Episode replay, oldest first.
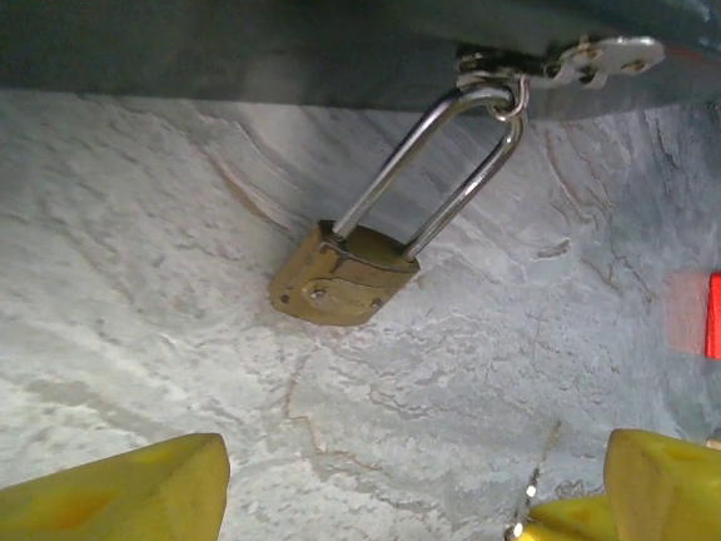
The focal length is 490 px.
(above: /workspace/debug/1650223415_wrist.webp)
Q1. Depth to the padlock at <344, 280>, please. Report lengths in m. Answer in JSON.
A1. {"result_m": 0.117}

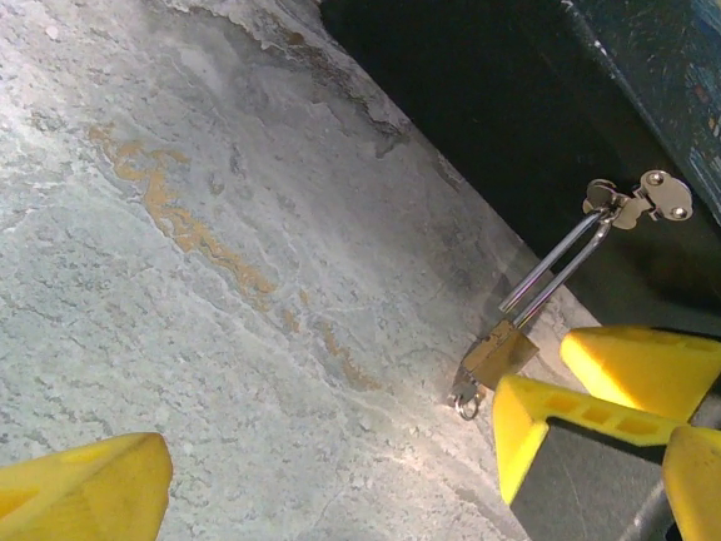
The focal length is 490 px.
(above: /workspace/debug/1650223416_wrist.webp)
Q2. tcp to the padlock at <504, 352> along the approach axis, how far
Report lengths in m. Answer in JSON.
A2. {"result_m": 0.109}

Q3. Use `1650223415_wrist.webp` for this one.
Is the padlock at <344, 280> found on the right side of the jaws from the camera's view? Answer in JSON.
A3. {"result": false}

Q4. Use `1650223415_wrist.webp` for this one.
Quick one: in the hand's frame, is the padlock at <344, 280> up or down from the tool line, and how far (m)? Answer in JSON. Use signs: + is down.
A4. {"down_m": -0.020}

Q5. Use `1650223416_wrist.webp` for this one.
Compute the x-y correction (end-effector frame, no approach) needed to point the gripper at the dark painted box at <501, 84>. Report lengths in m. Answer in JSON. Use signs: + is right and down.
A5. {"right_m": 0.028, "down_m": -0.059}

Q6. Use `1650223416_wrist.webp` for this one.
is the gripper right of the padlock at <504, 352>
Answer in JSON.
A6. {"result": false}

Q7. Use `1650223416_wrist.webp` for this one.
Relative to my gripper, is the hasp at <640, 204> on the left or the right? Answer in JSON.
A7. {"result": "right"}

